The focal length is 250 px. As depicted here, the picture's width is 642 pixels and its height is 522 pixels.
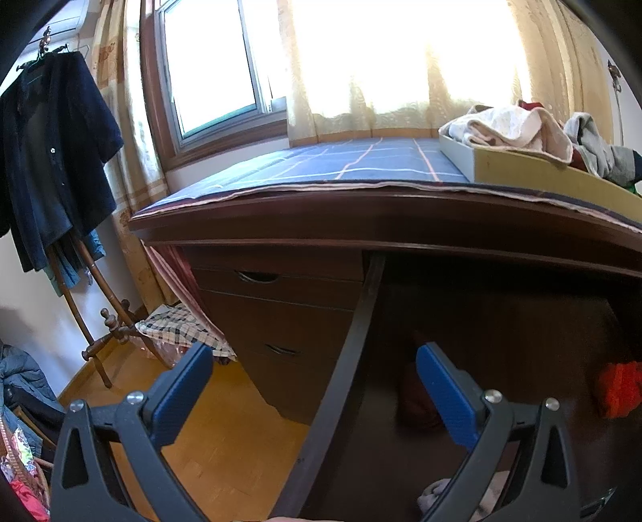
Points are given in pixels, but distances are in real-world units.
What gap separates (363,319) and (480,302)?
0.645 feet

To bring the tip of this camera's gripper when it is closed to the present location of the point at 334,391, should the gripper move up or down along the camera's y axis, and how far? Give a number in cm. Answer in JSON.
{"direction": "down", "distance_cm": 2.8}

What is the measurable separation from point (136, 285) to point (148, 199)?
50.7cm

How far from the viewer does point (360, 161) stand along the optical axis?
27.7 centimetres

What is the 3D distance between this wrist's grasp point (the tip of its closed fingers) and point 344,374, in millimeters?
28

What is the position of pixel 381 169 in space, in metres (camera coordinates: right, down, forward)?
(0.066, -0.104, 0.220)

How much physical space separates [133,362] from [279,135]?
134.2 centimetres

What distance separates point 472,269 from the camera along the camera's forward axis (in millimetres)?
308

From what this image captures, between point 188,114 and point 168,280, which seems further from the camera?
point 188,114

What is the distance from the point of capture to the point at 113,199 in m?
0.67

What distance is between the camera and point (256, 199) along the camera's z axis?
0.703 ft

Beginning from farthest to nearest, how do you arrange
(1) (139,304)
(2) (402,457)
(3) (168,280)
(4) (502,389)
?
(1) (139,304) > (3) (168,280) > (4) (502,389) > (2) (402,457)

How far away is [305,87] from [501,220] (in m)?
0.72

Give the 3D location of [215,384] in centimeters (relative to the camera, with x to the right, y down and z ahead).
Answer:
(-40.9, 45.4, 88.9)

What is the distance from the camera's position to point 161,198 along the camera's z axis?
1.05 metres

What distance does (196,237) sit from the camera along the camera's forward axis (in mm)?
285

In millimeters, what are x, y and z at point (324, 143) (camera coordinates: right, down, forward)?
(31, -406, 680)

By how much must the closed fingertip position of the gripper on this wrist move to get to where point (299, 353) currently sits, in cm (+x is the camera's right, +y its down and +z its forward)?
(-2.6, 10.1, 28.3)

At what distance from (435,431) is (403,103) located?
738mm

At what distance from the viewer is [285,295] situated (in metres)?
0.34

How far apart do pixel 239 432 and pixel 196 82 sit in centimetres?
150.0

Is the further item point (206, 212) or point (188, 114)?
point (188, 114)

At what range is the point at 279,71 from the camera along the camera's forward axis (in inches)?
26.87

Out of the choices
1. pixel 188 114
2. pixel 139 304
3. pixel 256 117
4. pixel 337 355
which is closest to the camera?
pixel 337 355

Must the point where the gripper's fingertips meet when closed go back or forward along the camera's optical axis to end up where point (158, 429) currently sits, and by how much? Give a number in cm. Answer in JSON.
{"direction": "back", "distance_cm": 7.8}

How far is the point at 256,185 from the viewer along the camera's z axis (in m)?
0.22
